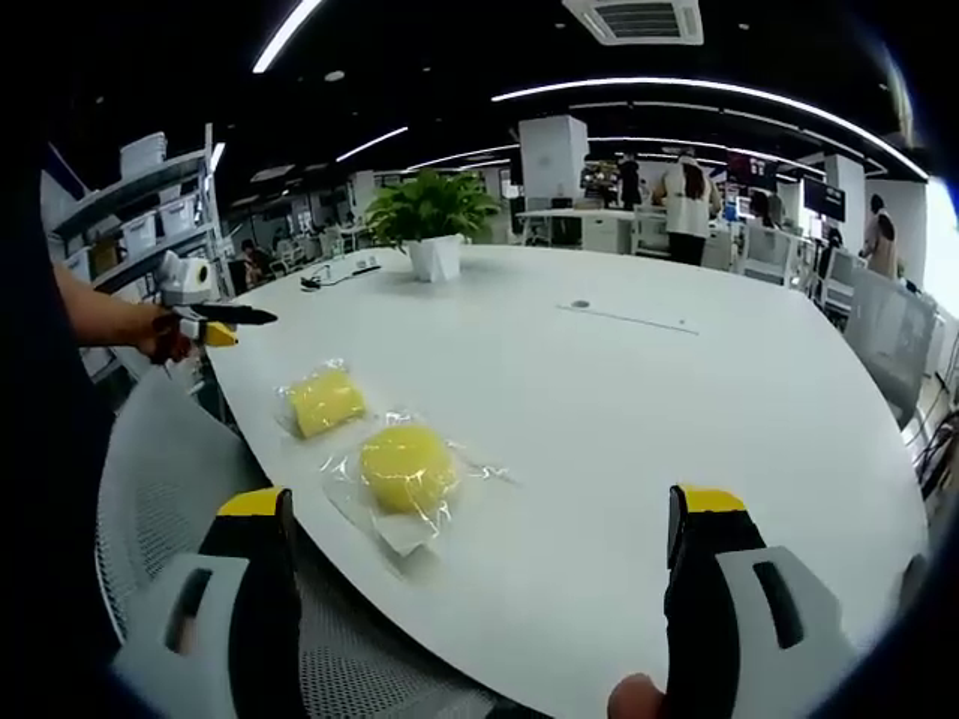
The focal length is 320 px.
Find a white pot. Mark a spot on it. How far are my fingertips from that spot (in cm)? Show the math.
Where the fingertips would meet: pixel (508, 482), depth ≈ 12.8 cm
White pot: pixel (435, 255), depth ≈ 83.2 cm
Ahead = object depth − fingertip depth = 83.2 − 12.8 = 70.4 cm
Right of the fingertips ≈ -13.8 cm
Down from the fingertips ≈ -32.5 cm
Total distance = √(ahead² + right² + down²) = √(70.4² + (-13.8)² + (-32.5)²) = 78.8 cm
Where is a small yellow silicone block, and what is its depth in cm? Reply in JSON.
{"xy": [408, 463], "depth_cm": 25.2}
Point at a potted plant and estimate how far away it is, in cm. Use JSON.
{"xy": [427, 213], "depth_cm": 70.7}
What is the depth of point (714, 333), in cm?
45.7
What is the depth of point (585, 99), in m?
3.672
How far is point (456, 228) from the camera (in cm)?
80.1
